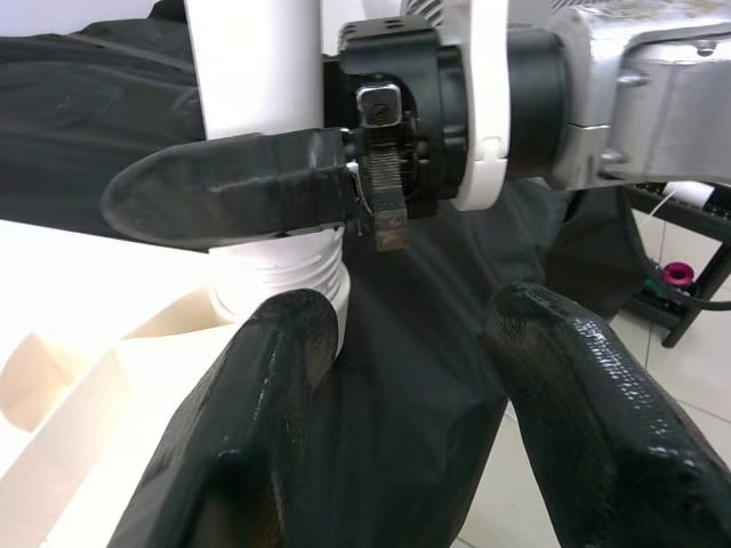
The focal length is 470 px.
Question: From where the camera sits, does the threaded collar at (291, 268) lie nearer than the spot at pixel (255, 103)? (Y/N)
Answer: N

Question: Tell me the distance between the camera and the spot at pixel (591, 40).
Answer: ~12.3 cm

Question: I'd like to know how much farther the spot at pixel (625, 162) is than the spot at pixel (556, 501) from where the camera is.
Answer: ~7.0 cm

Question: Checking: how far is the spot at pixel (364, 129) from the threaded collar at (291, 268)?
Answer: ~7.1 cm

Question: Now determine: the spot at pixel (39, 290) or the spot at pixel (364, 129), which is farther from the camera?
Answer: the spot at pixel (39, 290)

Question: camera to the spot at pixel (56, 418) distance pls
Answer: ~15.3 cm

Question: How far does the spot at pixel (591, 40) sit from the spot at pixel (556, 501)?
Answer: ~11.4 cm

